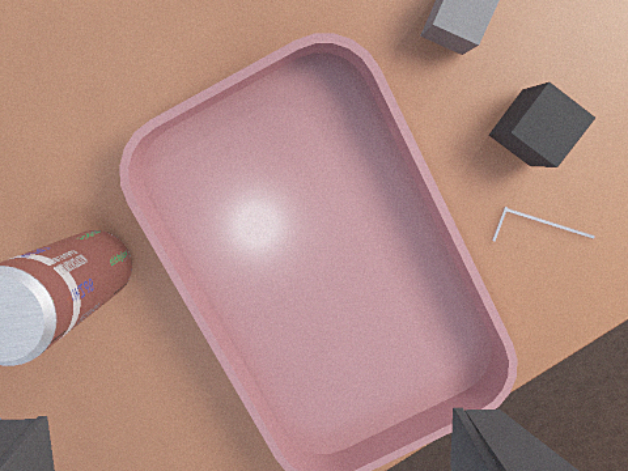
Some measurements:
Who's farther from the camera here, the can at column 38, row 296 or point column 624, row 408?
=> point column 624, row 408
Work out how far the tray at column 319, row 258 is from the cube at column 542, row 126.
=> 0.177 m
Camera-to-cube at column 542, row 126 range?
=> 0.342 m
